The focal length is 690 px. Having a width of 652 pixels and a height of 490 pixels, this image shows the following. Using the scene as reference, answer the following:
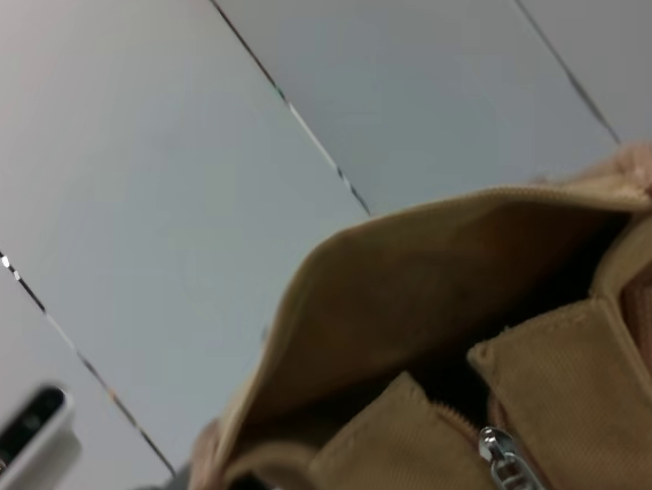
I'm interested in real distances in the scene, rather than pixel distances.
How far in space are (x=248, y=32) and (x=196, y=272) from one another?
323 millimetres

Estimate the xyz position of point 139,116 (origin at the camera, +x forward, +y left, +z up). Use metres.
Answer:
(0.891, 0.238, 0.164)

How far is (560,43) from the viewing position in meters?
0.584

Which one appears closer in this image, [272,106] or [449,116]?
[449,116]

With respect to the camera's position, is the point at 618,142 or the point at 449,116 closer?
the point at 618,142

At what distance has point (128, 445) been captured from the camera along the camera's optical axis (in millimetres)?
823

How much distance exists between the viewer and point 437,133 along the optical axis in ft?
2.501

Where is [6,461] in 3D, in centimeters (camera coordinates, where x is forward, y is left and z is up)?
(32.8, 15.1, -10.2)

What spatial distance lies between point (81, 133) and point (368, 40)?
372 mm

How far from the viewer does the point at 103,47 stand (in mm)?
890

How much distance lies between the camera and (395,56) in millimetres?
735

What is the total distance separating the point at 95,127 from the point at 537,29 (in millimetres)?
542

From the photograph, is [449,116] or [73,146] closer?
[449,116]

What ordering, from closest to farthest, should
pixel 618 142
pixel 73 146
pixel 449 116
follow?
pixel 618 142
pixel 449 116
pixel 73 146

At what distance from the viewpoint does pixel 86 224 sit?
847mm

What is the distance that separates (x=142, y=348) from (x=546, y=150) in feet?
1.694

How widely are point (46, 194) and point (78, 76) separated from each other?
15.6 cm

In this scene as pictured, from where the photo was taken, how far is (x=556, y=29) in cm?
58.0

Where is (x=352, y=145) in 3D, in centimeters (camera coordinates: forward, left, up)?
(89.7, -3.4, 12.9)

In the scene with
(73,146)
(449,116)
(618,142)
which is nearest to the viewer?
(618,142)

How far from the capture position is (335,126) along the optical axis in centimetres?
90.3

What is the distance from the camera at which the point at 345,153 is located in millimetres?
918

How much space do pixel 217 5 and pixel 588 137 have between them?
0.546m
